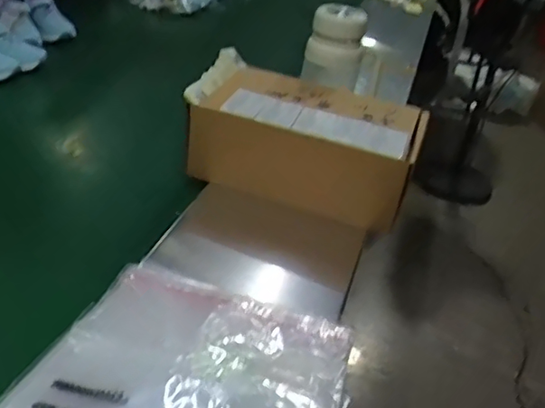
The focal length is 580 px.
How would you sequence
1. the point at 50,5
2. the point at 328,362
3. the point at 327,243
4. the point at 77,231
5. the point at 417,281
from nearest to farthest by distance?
1. the point at 328,362
2. the point at 77,231
3. the point at 327,243
4. the point at 50,5
5. the point at 417,281

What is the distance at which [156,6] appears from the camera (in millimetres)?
1627

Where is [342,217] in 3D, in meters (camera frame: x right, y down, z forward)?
(0.099, 0.019, 0.822)

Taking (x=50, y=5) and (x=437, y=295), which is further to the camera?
(x=437, y=295)

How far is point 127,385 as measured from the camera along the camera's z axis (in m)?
0.490

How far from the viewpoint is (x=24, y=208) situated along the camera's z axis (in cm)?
78.5

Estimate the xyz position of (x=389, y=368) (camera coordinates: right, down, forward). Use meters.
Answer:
(0.302, 0.427, 1.505)

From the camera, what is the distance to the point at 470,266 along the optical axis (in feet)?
6.035

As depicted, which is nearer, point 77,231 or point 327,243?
point 77,231

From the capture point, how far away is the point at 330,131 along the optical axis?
0.825 m

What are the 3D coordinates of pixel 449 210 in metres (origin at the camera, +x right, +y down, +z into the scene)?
(0.614, 0.023, 2.019)

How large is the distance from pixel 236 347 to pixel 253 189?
33.4cm

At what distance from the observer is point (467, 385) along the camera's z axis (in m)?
1.434

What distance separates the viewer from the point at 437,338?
1619 mm

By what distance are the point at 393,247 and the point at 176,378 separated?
1.346m

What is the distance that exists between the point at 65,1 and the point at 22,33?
0.363 m

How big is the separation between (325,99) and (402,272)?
942 millimetres

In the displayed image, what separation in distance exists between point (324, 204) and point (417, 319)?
3.085ft

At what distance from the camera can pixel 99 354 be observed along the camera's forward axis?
0.517 m

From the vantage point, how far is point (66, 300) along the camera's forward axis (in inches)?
31.00

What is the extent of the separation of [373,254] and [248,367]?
4.038ft

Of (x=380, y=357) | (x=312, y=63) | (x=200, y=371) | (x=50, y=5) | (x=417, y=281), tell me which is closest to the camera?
(x=200, y=371)

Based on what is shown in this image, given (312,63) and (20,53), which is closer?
(312,63)
